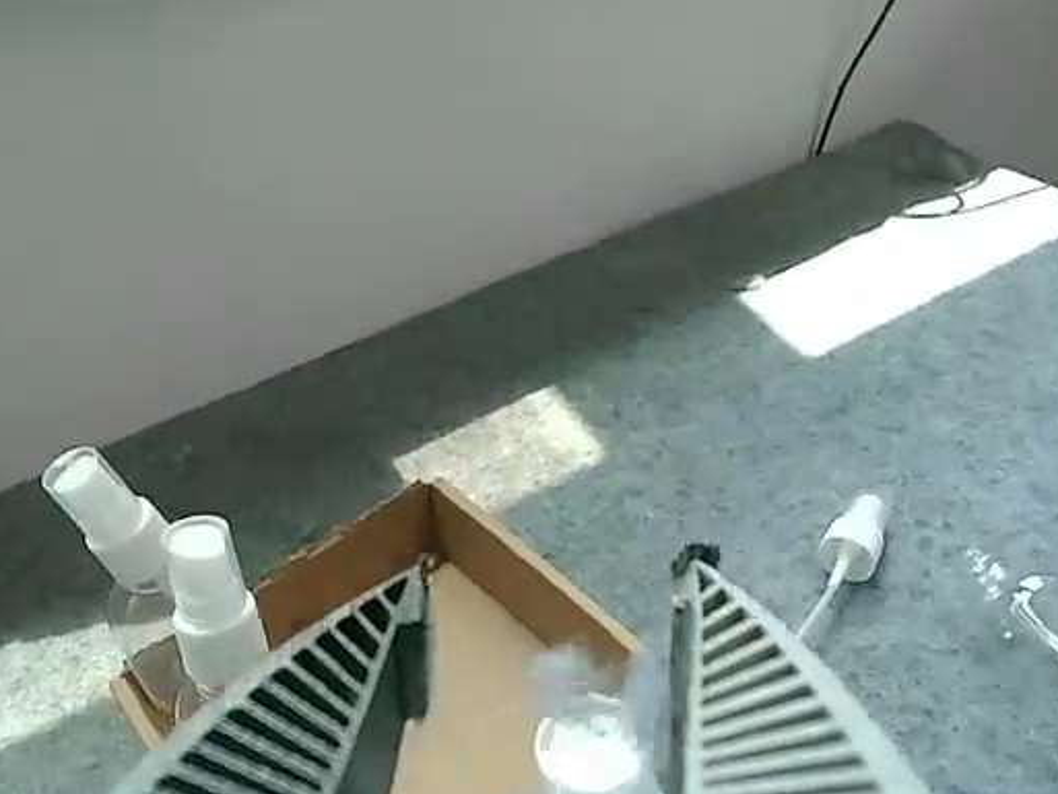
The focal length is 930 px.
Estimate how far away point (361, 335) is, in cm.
54.8
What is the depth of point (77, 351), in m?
0.462
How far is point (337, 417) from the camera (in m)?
0.499
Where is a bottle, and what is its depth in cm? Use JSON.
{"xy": [215, 619], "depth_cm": 24.8}
